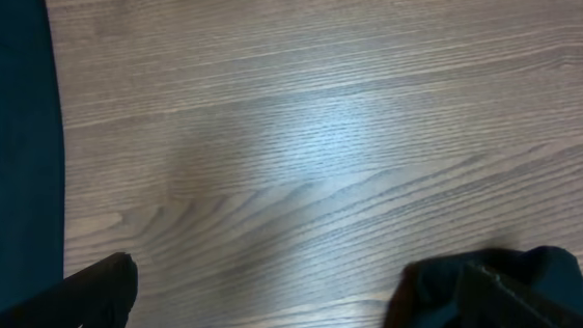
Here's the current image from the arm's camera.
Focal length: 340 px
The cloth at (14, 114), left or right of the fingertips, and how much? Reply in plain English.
Approximately 26.6 centimeters left.
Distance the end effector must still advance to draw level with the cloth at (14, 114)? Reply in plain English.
About 22.3 centimeters along the axis.
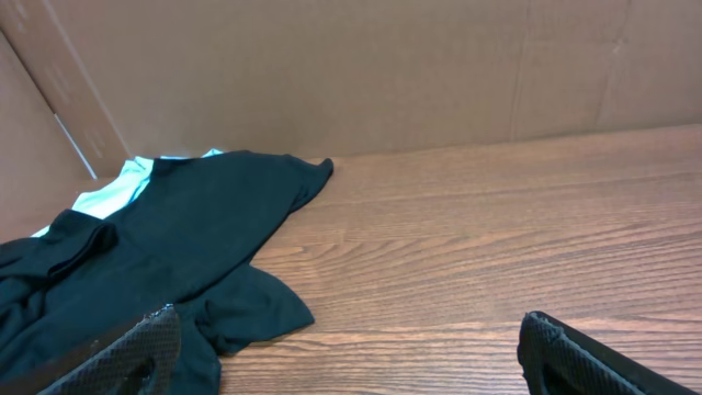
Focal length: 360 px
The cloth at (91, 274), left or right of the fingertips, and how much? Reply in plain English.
Approximately 25.6 centimeters left.
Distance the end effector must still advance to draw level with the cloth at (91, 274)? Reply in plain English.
About 20.7 centimeters along the axis.
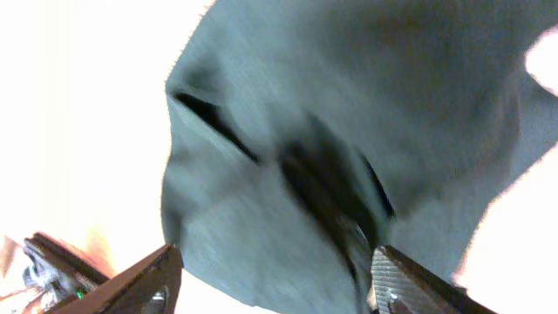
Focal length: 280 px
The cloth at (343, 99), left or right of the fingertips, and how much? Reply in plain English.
Approximately 4.0 centimeters right.
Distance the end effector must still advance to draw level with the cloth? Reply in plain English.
About 9.6 centimeters along the axis.
